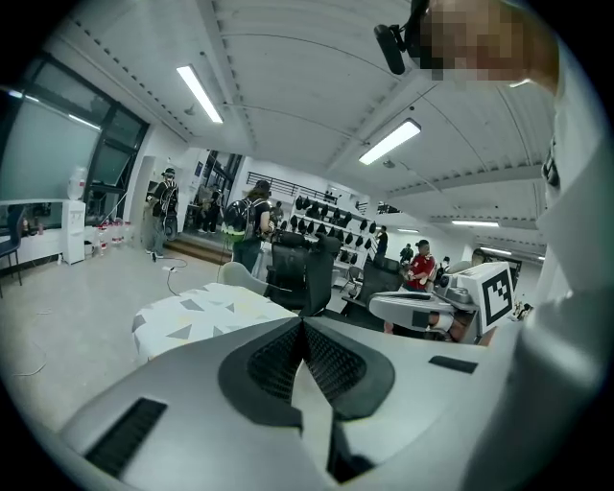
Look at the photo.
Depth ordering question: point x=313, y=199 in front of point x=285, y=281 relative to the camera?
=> no
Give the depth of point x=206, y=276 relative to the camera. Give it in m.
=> 2.16
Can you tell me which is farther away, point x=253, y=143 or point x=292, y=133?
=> point x=253, y=143
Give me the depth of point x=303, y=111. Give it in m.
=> 1.71
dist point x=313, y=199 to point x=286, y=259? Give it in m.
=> 1.60
